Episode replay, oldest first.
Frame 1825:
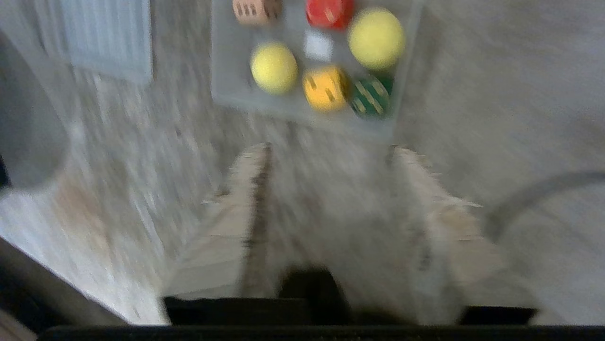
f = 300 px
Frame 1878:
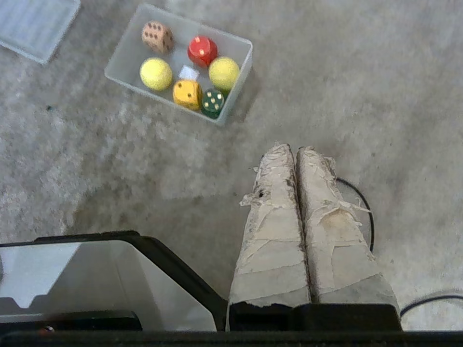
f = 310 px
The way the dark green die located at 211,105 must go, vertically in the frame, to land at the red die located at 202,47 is up.
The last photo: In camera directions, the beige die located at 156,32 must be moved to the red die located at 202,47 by 10 centimeters right, 4 centimeters down and 2 centimeters back.
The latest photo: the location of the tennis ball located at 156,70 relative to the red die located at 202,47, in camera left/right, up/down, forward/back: 10 centimeters left, 5 centimeters down and 1 centimeter back
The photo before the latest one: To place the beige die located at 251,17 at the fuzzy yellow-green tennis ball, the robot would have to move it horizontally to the right in the image.
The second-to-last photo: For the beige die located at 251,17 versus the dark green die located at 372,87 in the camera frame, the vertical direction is up.
